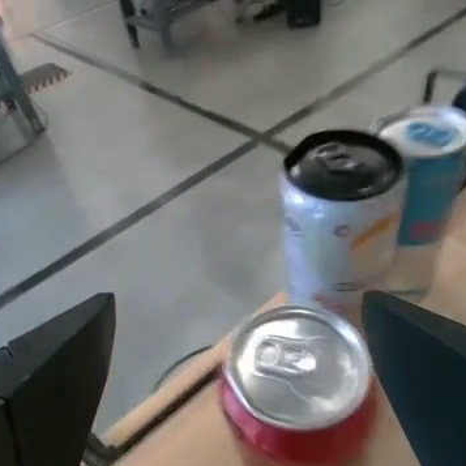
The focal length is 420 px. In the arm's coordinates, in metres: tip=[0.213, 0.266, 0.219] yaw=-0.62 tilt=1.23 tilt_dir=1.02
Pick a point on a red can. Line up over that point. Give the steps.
Red can: pixel (295, 393)
Going straight down, the gripper lands at: (267, 422)
Gap right in the image ≈ 0.012 m
Gap up in the image ≈ 0.010 m
Image right, in the arm's axes = (cos(yaw), sin(yaw)) = (cos(-0.62), sin(-0.62)) = (0.814, -0.581)
Image up, in the arm's axes = (-sin(yaw), cos(yaw)) = (0.581, 0.814)
Move = gap right × image right + gap up × image up = 0.012 × (0.814, -0.581) + 0.010 × (0.581, 0.814) = (0.016, 0.001) m
Target = tip + move = (0.213, 0.266) + (0.016, 0.001) = (0.229, 0.267) m
Length of the move = √(0.016² + 0.001²) = 0.016 m
Lined up to begin with (within 0.02 m)? 0.016 < 0.02, so yes
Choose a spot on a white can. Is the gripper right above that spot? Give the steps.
White can: pixel (341, 182)
Going straight down, the gripper lands at: (267, 422)
Gap right in the image ≈ 0.047 m
Gap up in the image ≈ 0.088 m
Image right, in the arm's axes = (cos(yaw), sin(yaw)) = (cos(-0.62), sin(-0.62)) = (0.814, -0.581)
Image up, in the arm's axes = (-sin(yaw), cos(yaw)) = (0.581, 0.814)
Move = gap right × image right + gap up × image up = 0.047 × (0.814, -0.581) + 0.088 × (0.581, 0.814) = (0.089, 0.044) m
Target = tip + move = (0.213, 0.266) + (0.089, 0.044) = (0.302, 0.310) m
Length of the move = √(0.089² + 0.044²) = 0.099 m
Lined up (within 0.02 m)? 0.099 ≥ 0.02, so no
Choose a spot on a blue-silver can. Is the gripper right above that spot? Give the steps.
Blue-silver can: pixel (428, 131)
Going straight down, the gripper lands at: (267, 422)
Gap right in the image ≈ 0.109 m
Gap up in the image ≈ 0.147 m
Image right, in the arm's axes = (cos(yaw), sin(yaw)) = (cos(-0.62), sin(-0.62)) = (0.814, -0.581)
Image up, in the arm's axes = (-sin(yaw), cos(yaw)) = (0.581, 0.814)
Move = gap right × image right + gap up × image up = 0.109 × (0.814, -0.581) + 0.147 × (0.581, 0.814) = (0.174, 0.056) m
Target = tip + move = (0.213, 0.266) + (0.174, 0.056) = (0.387, 0.322) m
Length of the move = √(0.174² + 0.056²) = 0.183 m
Lined up (within 0.02 m)? 0.183 ≥ 0.02, so no
